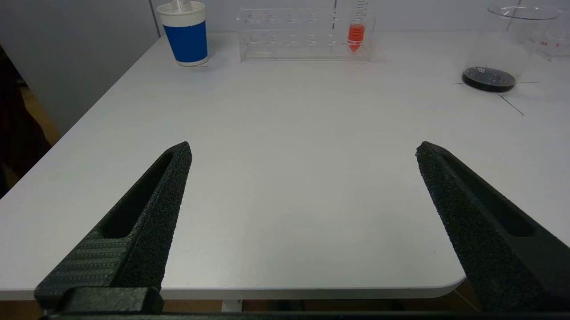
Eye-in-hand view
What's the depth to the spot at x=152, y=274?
83mm.
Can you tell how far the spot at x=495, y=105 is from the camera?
402mm.
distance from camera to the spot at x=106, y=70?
775mm.
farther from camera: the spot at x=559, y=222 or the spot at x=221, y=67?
The spot at x=221, y=67.
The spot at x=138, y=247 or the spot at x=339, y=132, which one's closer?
The spot at x=138, y=247.
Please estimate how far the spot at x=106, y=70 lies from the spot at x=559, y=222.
940mm.
